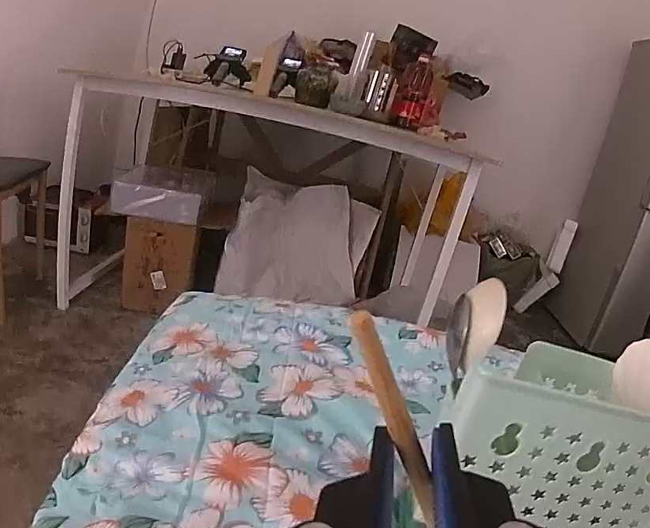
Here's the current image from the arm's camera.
Prompt: Which of pixel 108,314 and pixel 338,12 is at the front, depth-wise?
Response: pixel 108,314

Prompt: How far is pixel 585,85 from where the picture was taken in cm? Just the number.
Response: 209

Prompt: Work out how far pixel 501,160 is from the camera's viewpoint. (in cm) Just the number.
Response: 223

